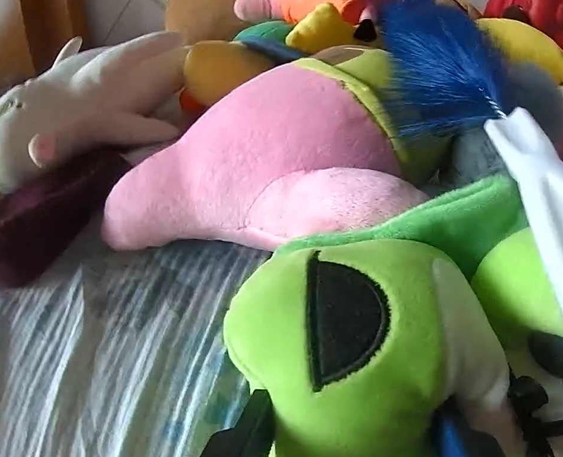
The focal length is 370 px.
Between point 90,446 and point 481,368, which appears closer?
point 481,368

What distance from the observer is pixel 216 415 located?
0.570 feet

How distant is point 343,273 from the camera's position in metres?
0.106

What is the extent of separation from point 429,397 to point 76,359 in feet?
0.696

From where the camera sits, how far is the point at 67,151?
11.03 inches

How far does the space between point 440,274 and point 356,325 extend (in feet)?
0.097

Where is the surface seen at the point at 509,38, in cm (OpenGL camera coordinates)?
(22.6, 22.4, -30.2)

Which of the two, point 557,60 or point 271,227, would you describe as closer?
point 271,227

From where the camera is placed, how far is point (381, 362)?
3.44 inches

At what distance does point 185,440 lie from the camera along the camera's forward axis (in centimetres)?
16.4

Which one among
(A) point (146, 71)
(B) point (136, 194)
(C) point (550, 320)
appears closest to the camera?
(C) point (550, 320)

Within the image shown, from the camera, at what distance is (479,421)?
8.5 cm

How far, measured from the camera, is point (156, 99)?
330mm

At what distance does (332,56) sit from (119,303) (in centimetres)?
20.3

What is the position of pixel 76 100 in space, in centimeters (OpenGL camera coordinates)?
(-18.5, 12.2, -27.6)

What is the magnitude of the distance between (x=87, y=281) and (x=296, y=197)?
0.175 m

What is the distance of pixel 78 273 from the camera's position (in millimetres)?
248

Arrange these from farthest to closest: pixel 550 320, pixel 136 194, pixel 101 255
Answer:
pixel 101 255
pixel 136 194
pixel 550 320

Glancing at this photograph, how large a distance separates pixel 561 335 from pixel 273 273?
9.2 cm

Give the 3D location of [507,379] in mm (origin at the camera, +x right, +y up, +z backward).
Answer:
(69, -45, -90)

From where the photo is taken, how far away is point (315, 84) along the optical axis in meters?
0.184

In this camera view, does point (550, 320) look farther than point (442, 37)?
No

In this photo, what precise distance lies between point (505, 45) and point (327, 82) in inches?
10.60
